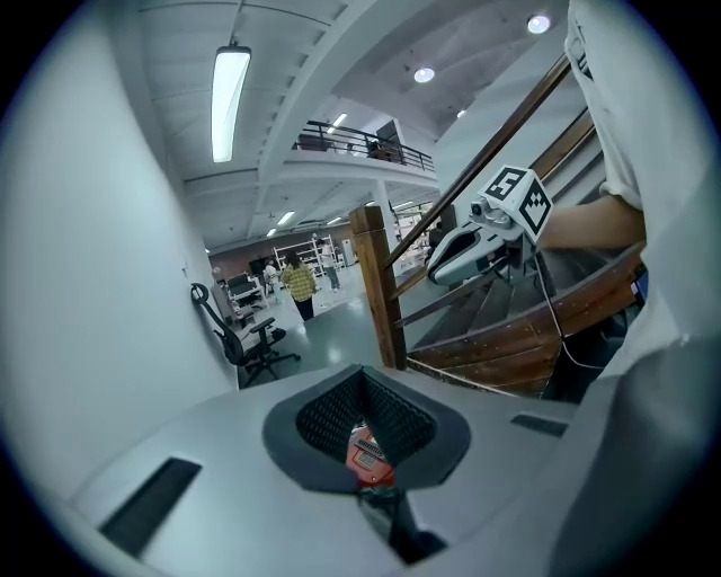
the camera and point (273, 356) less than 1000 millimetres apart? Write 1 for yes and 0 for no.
0
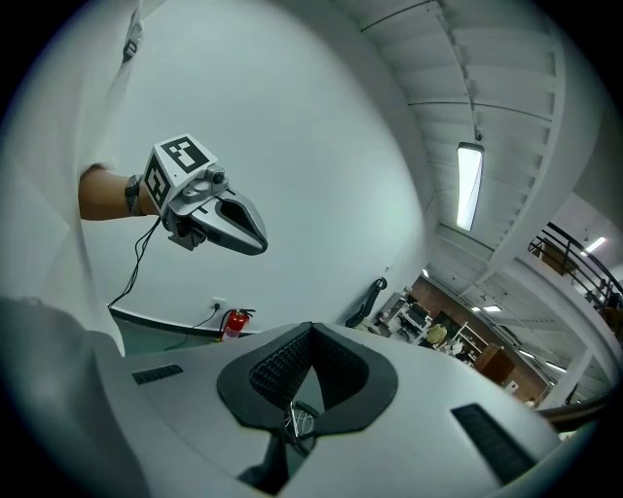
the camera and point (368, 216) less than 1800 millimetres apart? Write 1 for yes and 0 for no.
1
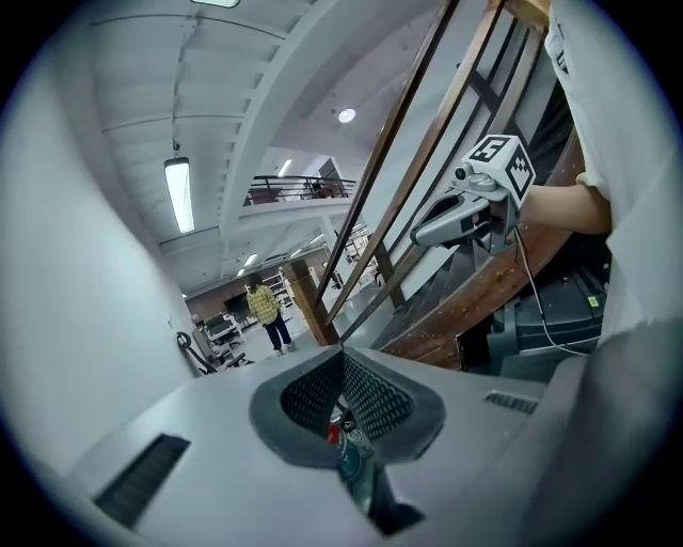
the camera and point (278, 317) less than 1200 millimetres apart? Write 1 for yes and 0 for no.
0
